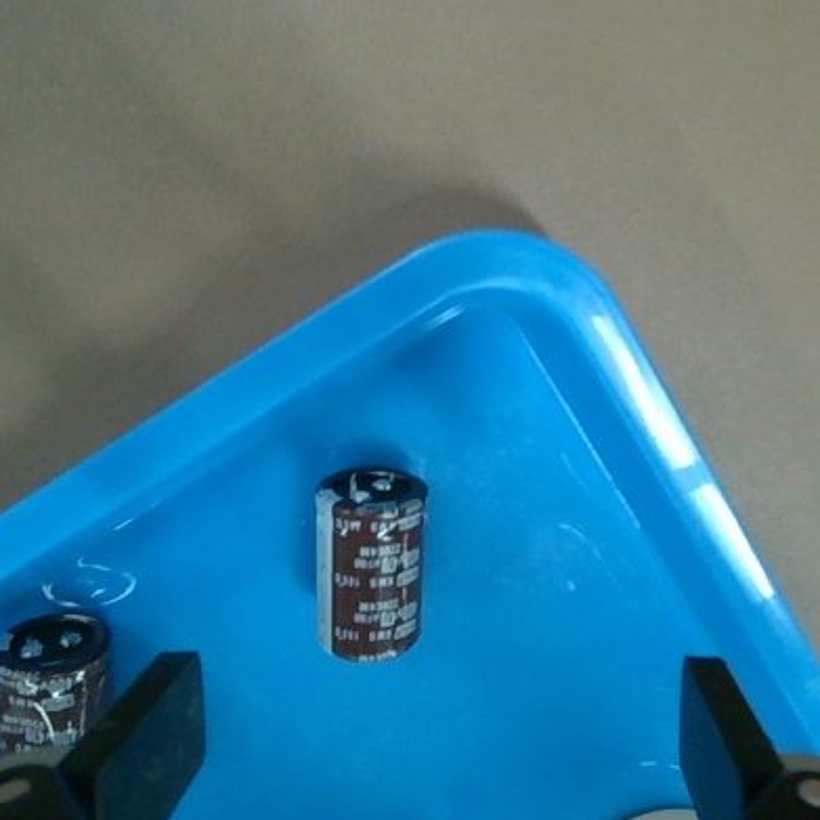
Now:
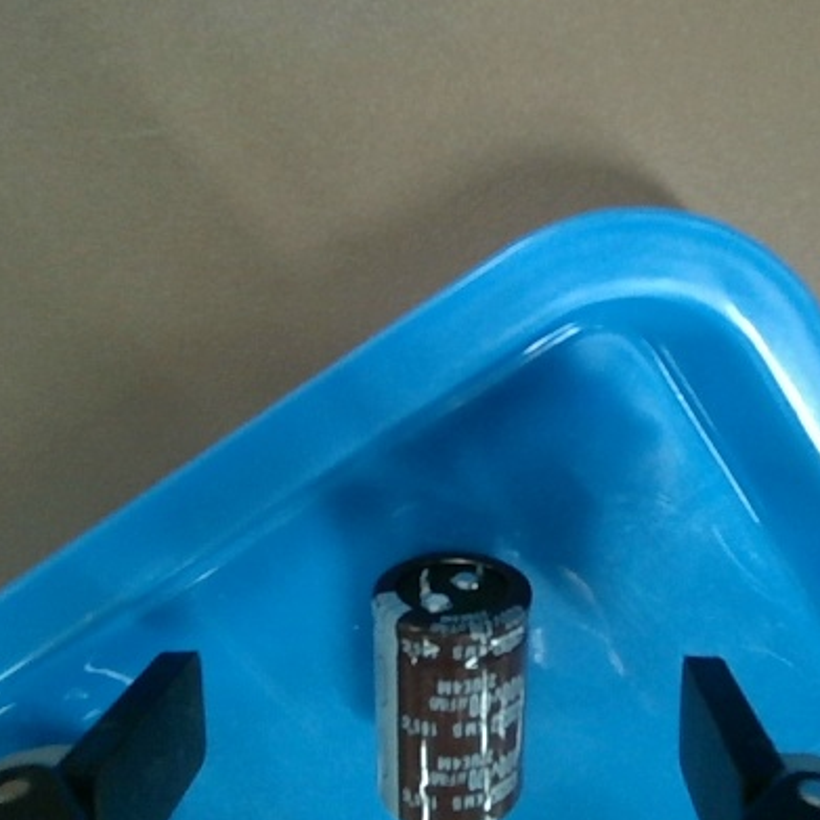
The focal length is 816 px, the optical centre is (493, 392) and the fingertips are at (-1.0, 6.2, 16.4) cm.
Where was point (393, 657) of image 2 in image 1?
[329, 531]
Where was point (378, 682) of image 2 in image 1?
[319, 550]
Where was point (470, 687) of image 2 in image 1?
[382, 551]
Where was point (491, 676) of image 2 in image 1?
[397, 545]
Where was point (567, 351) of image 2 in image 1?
[458, 325]
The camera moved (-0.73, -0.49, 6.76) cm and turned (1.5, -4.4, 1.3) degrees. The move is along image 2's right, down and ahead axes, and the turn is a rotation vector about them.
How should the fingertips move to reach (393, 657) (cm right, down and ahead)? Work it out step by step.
Match in image 1: (329, 531)
Lens distortion: small
Corrected for the turn = (329, 531) rotated by (-1.5, 4.4, -1.3) degrees = (396, 554)
Shift in y = 554 - 657 = -103 px
Pixels from centre = 554 - 392 = 162 px
Depth = (focal length · move down - pixels from centre · move ahead) / shift = (816 · (-0.49) - 162 · 6.76) / (-103) = (-399.84 - 1095.12) / (-103) = -1494.96 / (-103) = 14.5 cm
Right of the camera = (x - centre x) · depth / focal length = (393 - 493) · 14.5 / 816 = -1.8 cm
Down from the camera = (y - centre y) · depth / focal length = (657 - 392) · 14.5 / 816 = 4.7 cm
Offset = (right, down, depth) - fingertips = (-1.8, 4.7, 14.5) - (-1.0, 6.2, 16.4) = (-0.8, -1.5, -1.9) cm
Between the fingers? maybe
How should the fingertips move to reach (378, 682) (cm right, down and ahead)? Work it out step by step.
Match in image 1: (319, 550)
Lens distortion: small
Corrected for the turn = (319, 550) rotated by (-1.5, 4.4, -1.3) degrees = (387, 573)
Shift in y = 573 - 682 = -109 px
Pixels from centre = 573 - 392 = 181 px
Depth = (focal length · move down - pixels from centre · move ahead) / shift = (816 · (-0.49) - 181 · 6.76) / (-109) = (-399.84 - 1223.56) / (-109) = -1623.4 / (-109) = 14.9 cm
Right of the camera = (x - centre x) · depth / focal length = (378 - 493) · 14.9 / 816 = -2.1 cm
Down from the camera = (y - centre y) · depth / focal length = (682 - 392) · 14.9 / 816 = 5.3 cm
Offset = (right, down, depth) - fingertips = (-2.1, 5.3, 14.9) - (-1.0, 6.2, 16.4) = (-1.1, -0.9, -1.5) cm
Between the fingers? maybe
